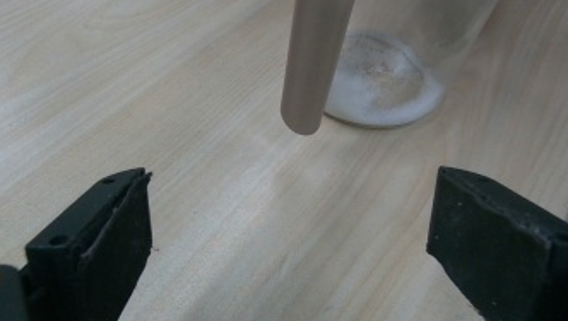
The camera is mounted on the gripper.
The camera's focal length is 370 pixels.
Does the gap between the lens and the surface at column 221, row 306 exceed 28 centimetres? Nope
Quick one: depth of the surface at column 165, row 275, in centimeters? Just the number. 13.7
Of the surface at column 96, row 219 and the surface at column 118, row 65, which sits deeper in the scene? surface at column 118, row 65
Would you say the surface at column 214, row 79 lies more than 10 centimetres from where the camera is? Yep
